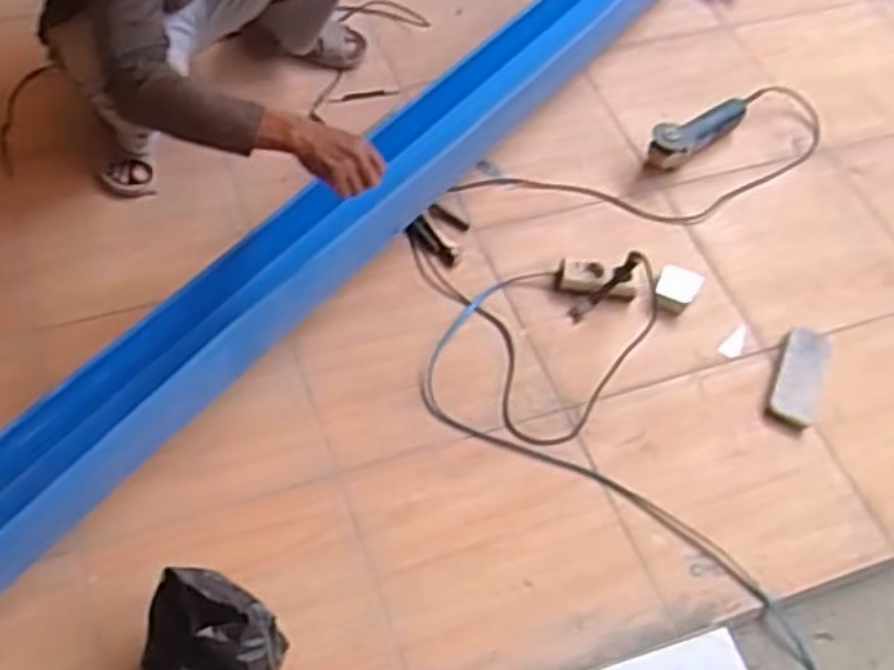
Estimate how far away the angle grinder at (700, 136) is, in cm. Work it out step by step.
Endpoints: (646, 152), (745, 116)
Actual span ~ 20.7 cm
Apparent span = sqrt((745 - 646)**2 + (152 - 116)**2) = 105 px
Focal length ~ 900 px
Distance from the camera = focal length * actual span / apparent span = 900 * 20.7 / 105 = 177.4 cm
